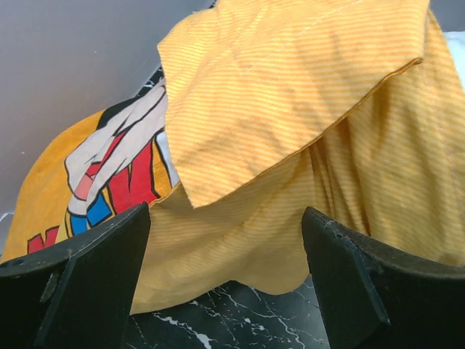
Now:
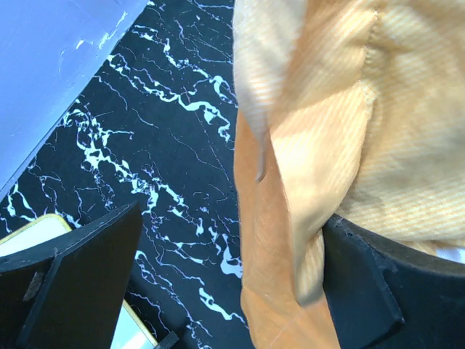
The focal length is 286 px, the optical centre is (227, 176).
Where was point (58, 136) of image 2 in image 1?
out of view
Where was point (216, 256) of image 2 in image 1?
out of view
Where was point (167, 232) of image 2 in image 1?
out of view
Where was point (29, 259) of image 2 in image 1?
on the gripper
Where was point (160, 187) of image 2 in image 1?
out of view
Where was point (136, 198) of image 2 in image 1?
out of view
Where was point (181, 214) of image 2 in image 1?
out of view
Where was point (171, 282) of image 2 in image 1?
out of view
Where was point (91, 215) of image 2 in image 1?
out of view
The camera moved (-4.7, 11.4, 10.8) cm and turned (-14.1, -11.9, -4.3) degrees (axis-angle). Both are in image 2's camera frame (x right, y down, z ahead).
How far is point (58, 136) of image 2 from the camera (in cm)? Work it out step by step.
Match in image 1: out of view, so can't triangulate
Depth: about 43.6 cm
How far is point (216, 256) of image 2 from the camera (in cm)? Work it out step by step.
Match in image 1: out of view, so can't triangulate
Depth: about 35.6 cm
